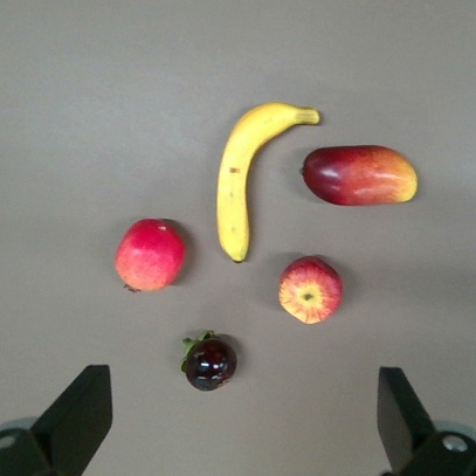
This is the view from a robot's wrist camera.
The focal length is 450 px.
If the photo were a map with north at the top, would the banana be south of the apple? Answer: no
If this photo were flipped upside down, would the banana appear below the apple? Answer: yes
